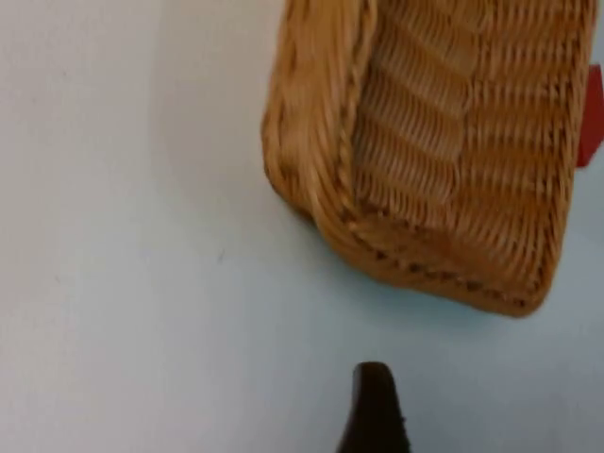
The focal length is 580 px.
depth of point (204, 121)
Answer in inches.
Point (204, 121) sits about 9 in away.
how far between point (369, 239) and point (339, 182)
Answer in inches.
1 in
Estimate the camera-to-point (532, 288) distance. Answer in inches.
Estimated at 12 in.
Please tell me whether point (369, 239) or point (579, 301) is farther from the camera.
Point (579, 301) is farther.
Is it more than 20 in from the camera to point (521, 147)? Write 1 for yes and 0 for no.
0
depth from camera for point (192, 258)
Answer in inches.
About 9 in from the camera.
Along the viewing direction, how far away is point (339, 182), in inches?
About 8 in from the camera.
